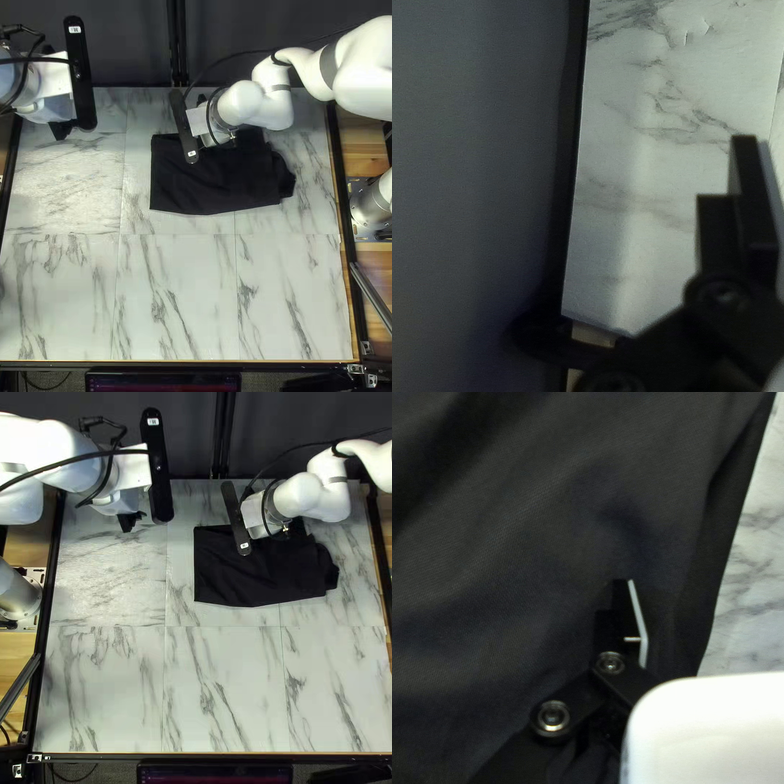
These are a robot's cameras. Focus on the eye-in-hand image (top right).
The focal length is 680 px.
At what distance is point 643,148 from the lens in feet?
1.76

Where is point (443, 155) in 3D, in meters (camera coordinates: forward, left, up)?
(0.473, 0.096, 0.028)

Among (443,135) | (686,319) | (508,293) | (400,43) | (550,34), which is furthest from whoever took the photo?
(508,293)

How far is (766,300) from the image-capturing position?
0.10 metres

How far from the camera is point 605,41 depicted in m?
0.53

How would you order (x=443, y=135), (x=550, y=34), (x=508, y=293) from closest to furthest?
1. (x=443, y=135)
2. (x=550, y=34)
3. (x=508, y=293)

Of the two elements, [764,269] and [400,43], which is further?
[400,43]

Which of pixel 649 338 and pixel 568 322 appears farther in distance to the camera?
pixel 568 322

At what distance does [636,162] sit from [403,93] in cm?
19.2

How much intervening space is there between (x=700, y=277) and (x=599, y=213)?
1.533 ft

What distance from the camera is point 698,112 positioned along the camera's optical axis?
507mm

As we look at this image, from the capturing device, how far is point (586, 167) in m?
0.57

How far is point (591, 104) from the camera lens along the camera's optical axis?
1.804 feet

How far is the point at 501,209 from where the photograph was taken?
1.798 ft

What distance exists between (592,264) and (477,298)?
9.9 centimetres

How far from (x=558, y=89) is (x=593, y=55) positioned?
0.137 ft

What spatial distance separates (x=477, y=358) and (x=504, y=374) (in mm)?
50

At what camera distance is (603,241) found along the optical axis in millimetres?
578

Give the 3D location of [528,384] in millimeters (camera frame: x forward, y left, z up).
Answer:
(658, 54, -175)

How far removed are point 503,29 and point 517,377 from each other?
319mm

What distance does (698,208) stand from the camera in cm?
12.9

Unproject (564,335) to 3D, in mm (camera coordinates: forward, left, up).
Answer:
(597, 19, -119)

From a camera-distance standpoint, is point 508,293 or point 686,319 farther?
point 508,293
